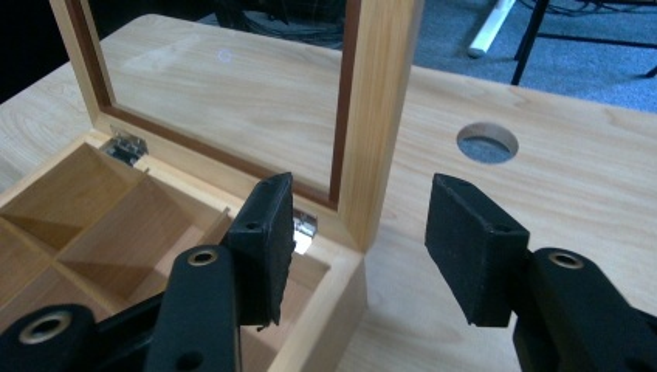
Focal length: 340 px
[request] Is the spot at pixel (270, 275) farther from the camera than the spot at pixel (623, 175), or is it the other way around?
[reply] the spot at pixel (623, 175)
[request] How far is the spot at pixel (392, 256) from me, looking through this camera?
[reply] 9.3 inches
[request] What's the camera depth reading for the spot at pixel (106, 61)?
[reply] 9.1 inches
[request] I want the depth gap: how far behind the spot at pixel (92, 20) is the spot at pixel (50, 107)?
[reply] 7.6 inches
[request] Give me the range from the camera to the spot at pixel (106, 214).
[reply] 7.9 inches
[request] Straight-line distance, the spot at pixel (106, 61) to the spot at pixel (270, 275)?
[reply] 9.3 inches
[request] The spot at pixel (106, 214) from the spot at pixel (623, 175), distance?
[reply] 14.2 inches
